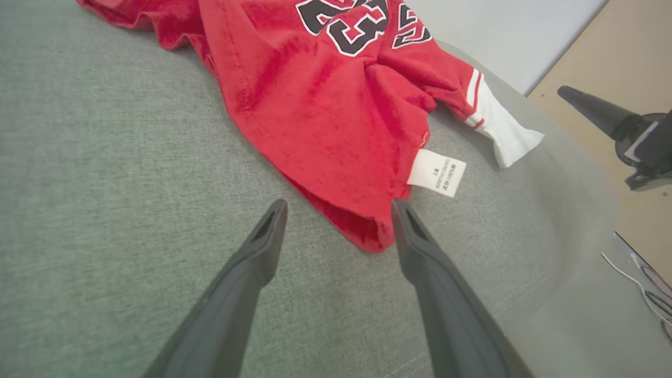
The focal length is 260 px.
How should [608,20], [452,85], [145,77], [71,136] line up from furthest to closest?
[608,20]
[452,85]
[145,77]
[71,136]

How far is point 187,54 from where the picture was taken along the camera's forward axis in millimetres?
167

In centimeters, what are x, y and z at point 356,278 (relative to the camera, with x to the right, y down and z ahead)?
(1.0, 4.1, 13.2)

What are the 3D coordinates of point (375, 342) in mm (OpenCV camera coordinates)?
(19, 69, 121)

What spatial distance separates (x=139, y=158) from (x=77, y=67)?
0.075 metres

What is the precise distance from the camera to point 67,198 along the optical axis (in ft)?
0.318

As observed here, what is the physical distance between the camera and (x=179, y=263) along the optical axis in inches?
4.00

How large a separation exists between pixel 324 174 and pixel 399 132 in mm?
68

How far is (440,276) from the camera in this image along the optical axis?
6.9 centimetres

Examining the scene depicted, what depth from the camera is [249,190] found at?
0.421 feet

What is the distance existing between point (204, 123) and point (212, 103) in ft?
0.061

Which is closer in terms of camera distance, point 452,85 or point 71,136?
point 71,136

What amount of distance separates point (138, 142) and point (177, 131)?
0.74 inches

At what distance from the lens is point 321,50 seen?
20.9 centimetres

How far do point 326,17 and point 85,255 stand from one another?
0.269 m

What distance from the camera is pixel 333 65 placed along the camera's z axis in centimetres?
21.1

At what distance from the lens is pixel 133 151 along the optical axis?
0.382 feet

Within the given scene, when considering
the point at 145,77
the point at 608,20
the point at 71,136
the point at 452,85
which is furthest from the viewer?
the point at 608,20

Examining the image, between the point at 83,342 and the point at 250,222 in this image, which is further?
the point at 250,222

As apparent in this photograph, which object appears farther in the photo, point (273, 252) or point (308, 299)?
point (308, 299)

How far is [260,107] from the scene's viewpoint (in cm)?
16.2

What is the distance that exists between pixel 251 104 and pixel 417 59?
0.177 meters

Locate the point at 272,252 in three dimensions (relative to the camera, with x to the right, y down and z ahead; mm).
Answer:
(-22, 18, 87)
